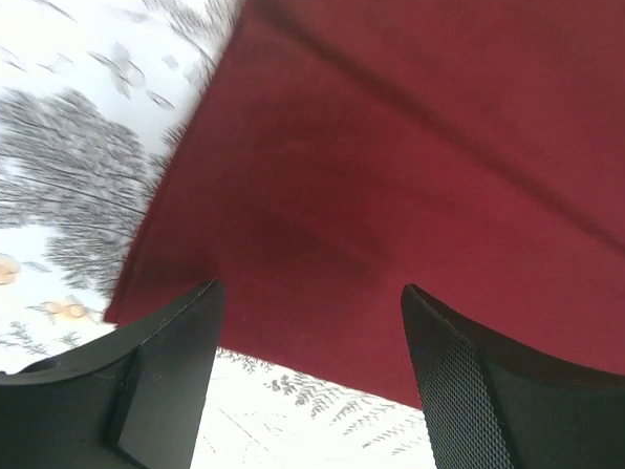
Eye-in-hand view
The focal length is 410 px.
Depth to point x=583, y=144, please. About 14.7 centimeters.
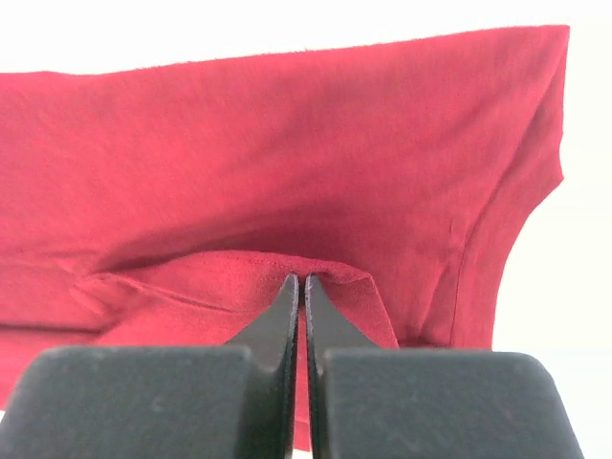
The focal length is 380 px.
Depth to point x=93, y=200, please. About 22.4 centimeters.
